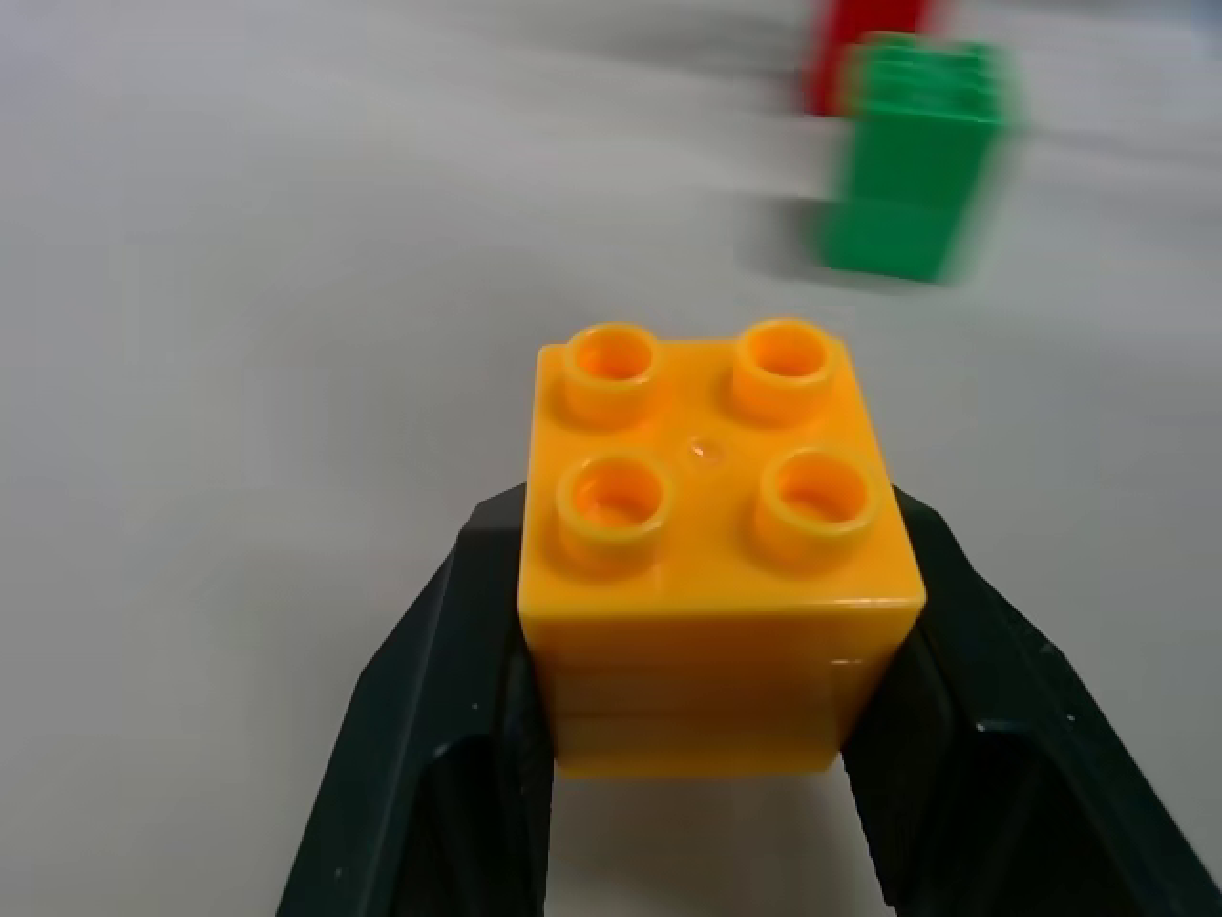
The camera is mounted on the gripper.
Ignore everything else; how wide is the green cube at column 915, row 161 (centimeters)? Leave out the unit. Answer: 2.8
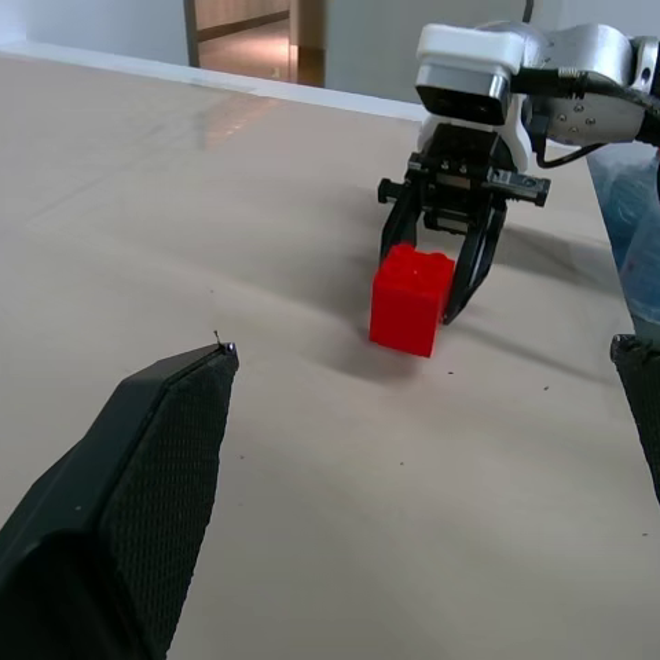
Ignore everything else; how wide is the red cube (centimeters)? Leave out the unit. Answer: 3.4
